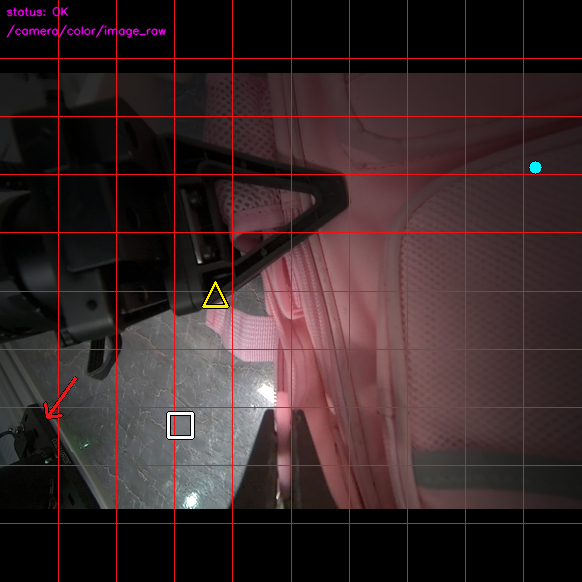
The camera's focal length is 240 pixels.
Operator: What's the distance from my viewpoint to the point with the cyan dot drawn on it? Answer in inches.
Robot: About 3.1 in.
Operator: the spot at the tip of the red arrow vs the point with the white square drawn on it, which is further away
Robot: The spot at the tip of the red arrow.
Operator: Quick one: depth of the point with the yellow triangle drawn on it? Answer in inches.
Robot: About 4.0 in.
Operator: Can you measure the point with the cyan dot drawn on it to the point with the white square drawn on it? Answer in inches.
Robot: About 12.1 in.
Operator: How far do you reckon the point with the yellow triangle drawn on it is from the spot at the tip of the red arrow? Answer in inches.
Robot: About 17.8 in.
